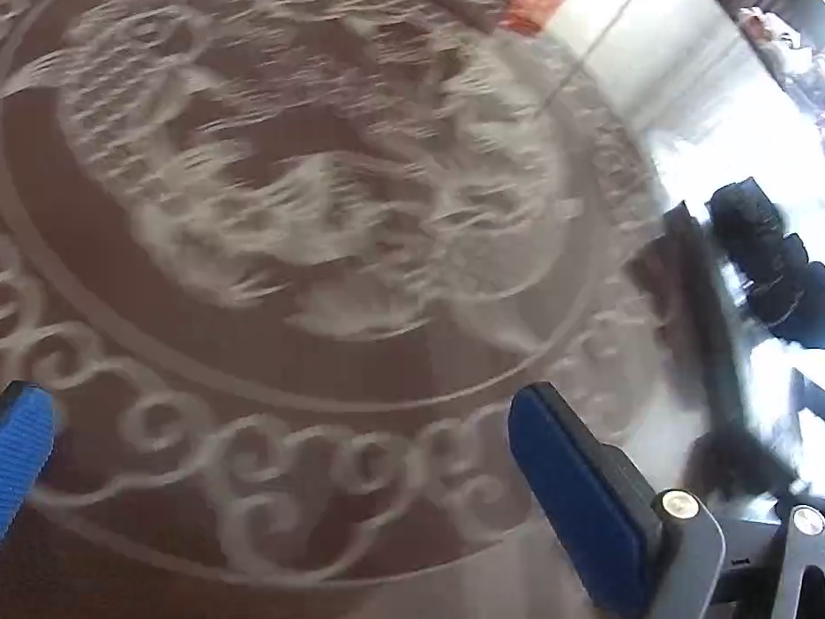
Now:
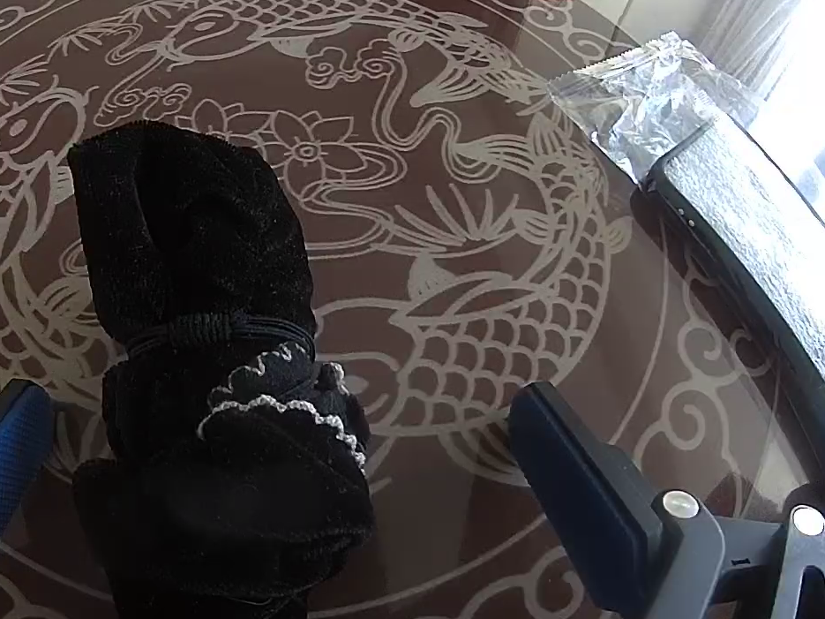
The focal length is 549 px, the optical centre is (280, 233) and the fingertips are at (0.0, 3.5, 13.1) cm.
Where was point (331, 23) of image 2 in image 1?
[387, 14]
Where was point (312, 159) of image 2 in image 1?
[377, 107]
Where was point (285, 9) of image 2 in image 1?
out of view
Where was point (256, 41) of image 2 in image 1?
[332, 14]
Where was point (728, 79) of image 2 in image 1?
[675, 137]
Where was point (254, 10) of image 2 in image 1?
out of view
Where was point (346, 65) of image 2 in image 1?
[398, 49]
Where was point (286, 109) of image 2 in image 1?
[358, 69]
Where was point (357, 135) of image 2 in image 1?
[407, 99]
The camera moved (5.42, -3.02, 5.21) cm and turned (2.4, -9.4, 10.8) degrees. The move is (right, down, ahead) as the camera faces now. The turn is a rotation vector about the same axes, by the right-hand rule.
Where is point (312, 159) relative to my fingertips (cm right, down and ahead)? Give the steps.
Same point in image 1: (377, 107)
Lens distortion: small
Without the rotation = (377, 107) rotated by (-2.4, 9.4, -10.8) degrees = (447, 101)
Disparity in x = 447 - 312 = 135 px
Pixels from centre = 447 - 280 = 167 px
Depth = (focal length × move right - pixels from centre × move ahead) / disparity = (549 × 5.42 - 167 × 5.21) / 135 = (2975.58 - 870.07) / 135 = 2105.51 / 135 = 15.6 cm
Right of the camera = (x - centre x) × depth / focal length = (312 - 280) × 15.6 / 549 = 0.9 cm
Down from the camera = (y - centre y) × depth / focal length = (159 - 233) × 15.6 / 549 = -2.1 cm
From the fingertips = (right, down, depth) - fingertips = (0.9, -2.1, 15.6) - (0.0, 3.5, 13.1) = (0.9, -5.6, 2.5) cm
Is that point where the fingertips would close? no
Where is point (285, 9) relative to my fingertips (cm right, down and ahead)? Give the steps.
Same point in image 1: out of view, so can't triangulate
Depth ≈ 19.7 cm
Right of the camera ≈ 0.2 cm
Down from the camera ≈ -8.6 cm
From the fingertips = (right, down, depth) - fingertips = (0.2, -8.6, 19.7) - (0.0, 3.5, 13.1) = (0.2, -12.1, 6.6) cm
Is that point where the fingertips would close? no
